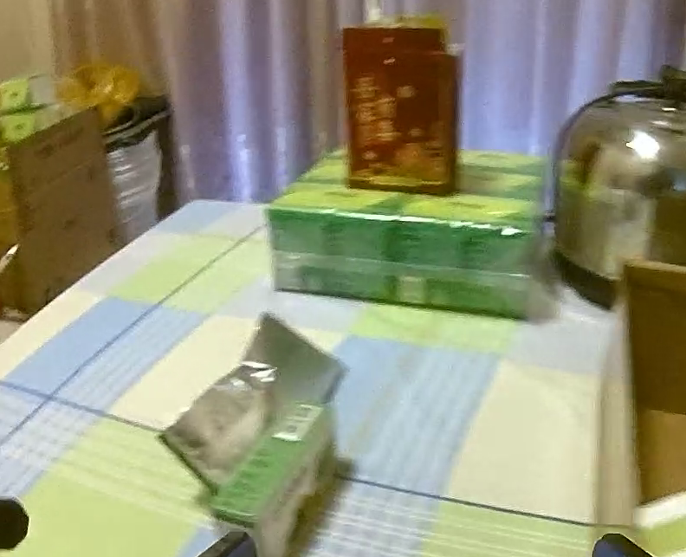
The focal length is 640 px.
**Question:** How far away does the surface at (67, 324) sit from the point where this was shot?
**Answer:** Approx. 63.2 centimeters

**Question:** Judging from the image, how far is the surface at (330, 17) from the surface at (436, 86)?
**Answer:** Approx. 102.8 centimeters

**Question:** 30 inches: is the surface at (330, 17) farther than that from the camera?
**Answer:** Yes

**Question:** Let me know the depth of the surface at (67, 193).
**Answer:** Approx. 134.6 centimeters

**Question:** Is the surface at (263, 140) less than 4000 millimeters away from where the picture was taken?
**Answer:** Yes

